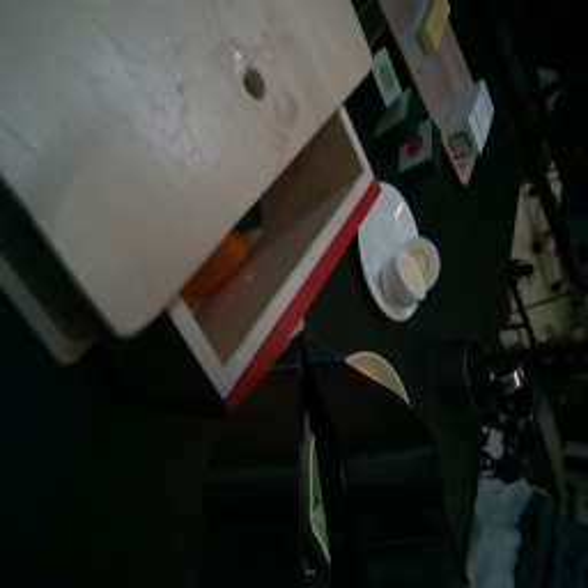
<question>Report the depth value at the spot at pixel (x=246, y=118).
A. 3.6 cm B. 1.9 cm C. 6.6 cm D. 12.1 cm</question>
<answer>D.</answer>
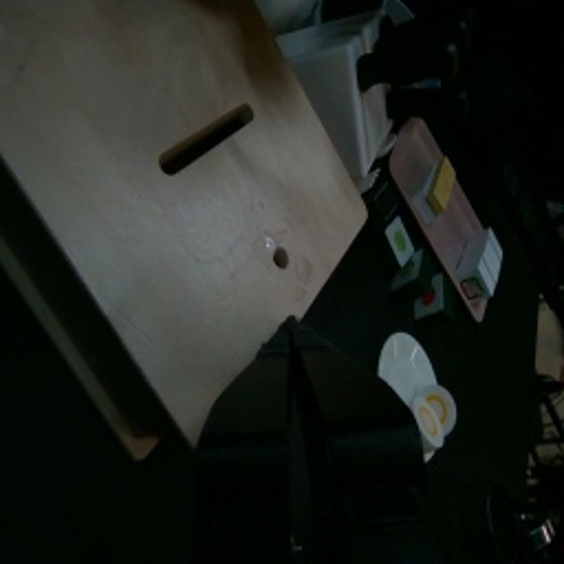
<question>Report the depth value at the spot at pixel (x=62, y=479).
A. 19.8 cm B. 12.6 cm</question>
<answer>A.</answer>
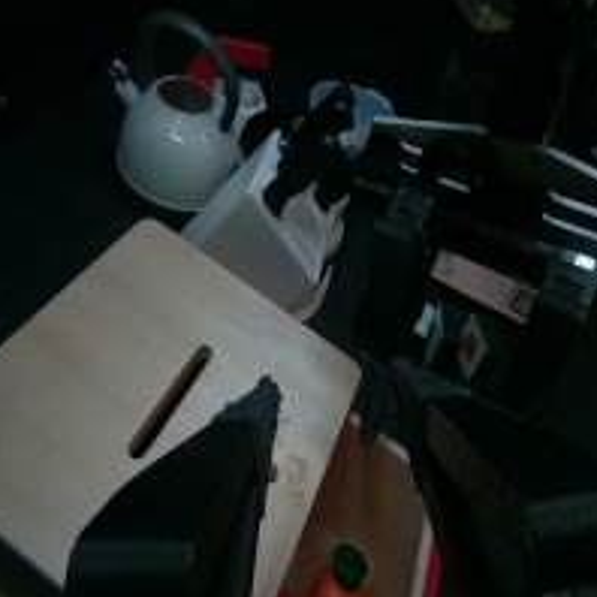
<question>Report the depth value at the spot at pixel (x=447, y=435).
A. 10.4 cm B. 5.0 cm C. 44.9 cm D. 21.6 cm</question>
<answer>A.</answer>
